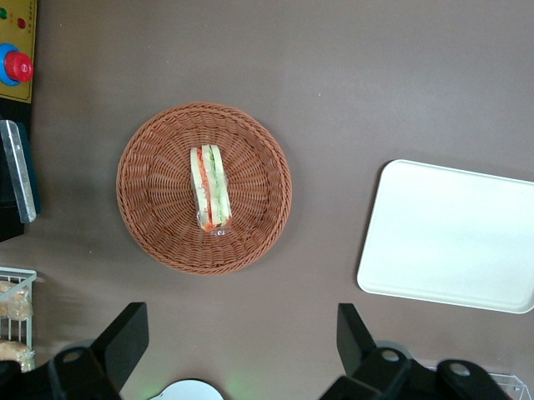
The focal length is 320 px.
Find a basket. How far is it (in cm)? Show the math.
Position in the image: (154, 217)
Opposite edges: (116, 189), (291, 189)
Apparent span = 291 - 116 = 175 px
Actual span ~ 29.1 cm
Distance from the camera = focal length * actual span / apparent span = 320 * 29.1 / 175 = 53.2 cm
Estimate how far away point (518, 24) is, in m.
0.552
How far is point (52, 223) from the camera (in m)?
0.599
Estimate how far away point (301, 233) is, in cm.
61.5
